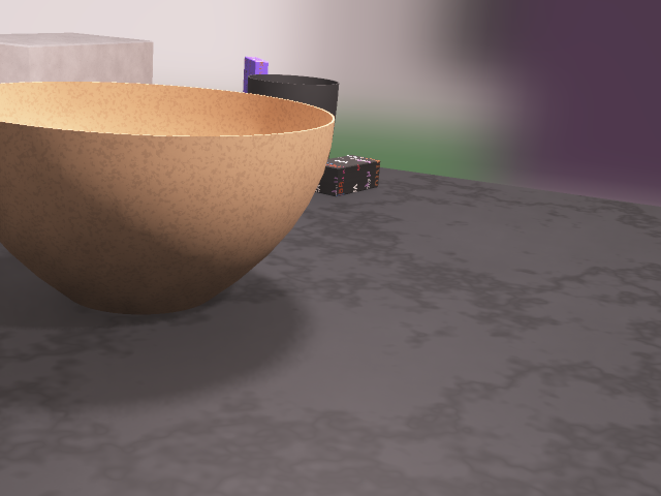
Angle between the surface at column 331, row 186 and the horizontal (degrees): 90°
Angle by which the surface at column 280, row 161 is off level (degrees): 85°
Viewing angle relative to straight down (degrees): 74°
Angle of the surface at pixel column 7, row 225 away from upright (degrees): 29°
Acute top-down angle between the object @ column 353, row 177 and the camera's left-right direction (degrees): 55°
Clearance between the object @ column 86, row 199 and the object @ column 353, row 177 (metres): 0.220 metres
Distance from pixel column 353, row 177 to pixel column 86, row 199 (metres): 0.444 metres
